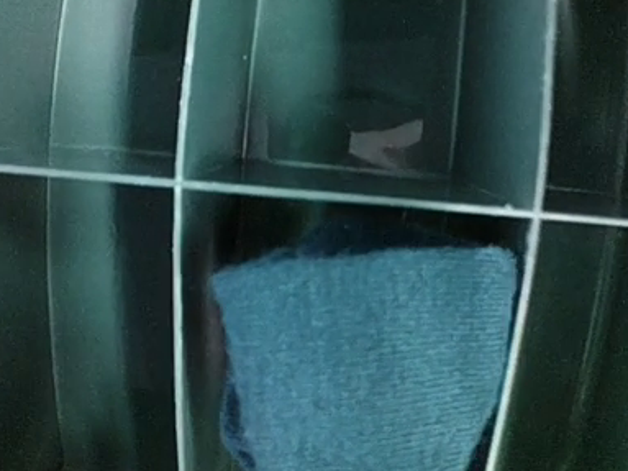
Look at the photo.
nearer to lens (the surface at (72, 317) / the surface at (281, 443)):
the surface at (281, 443)
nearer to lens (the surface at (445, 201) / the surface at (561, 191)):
the surface at (445, 201)
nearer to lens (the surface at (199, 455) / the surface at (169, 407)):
the surface at (199, 455)
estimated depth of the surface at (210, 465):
0.124 metres
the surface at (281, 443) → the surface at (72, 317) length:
0.119 metres
